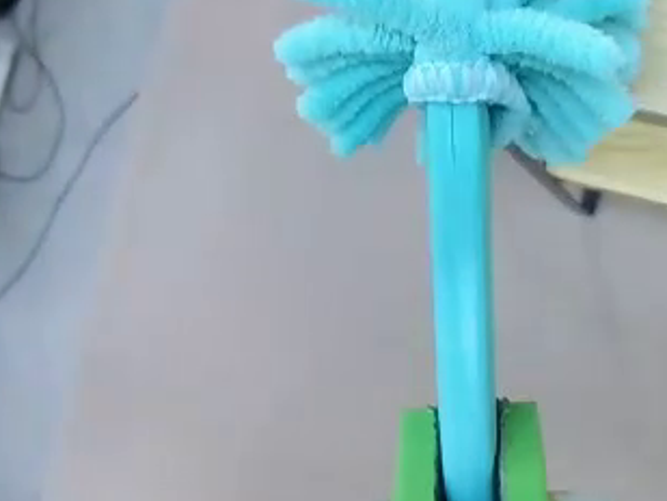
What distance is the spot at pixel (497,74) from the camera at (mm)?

123 millimeters.

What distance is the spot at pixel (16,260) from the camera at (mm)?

1890 millimeters.

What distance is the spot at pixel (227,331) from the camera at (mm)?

617 millimeters.

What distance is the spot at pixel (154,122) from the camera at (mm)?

663 millimeters.

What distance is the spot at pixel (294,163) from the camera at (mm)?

603 millimeters.

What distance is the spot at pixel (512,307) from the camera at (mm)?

526 millimeters.

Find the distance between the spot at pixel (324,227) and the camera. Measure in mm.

588 millimeters.

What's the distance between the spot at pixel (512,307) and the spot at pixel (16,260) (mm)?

1652 millimeters.

